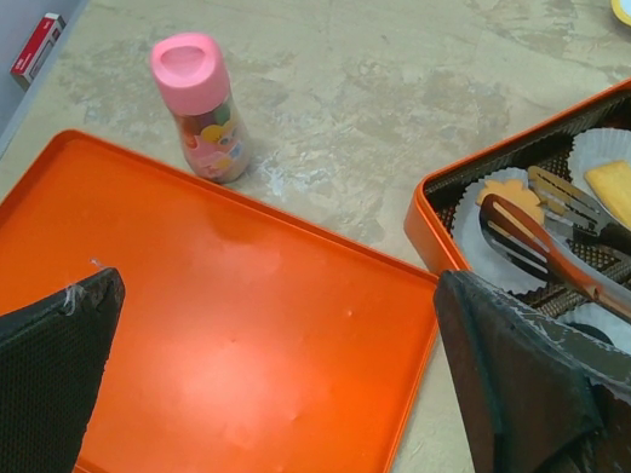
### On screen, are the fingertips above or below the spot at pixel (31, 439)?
above

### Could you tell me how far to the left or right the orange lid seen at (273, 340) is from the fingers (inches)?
left by 0.9 inches

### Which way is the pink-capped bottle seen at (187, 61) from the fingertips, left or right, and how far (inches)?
left by 2.6 inches

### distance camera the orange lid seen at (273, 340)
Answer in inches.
about 13.6 inches

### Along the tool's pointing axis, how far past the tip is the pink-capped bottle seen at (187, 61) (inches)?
about 6.9 inches

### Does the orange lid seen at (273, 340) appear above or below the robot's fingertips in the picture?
below

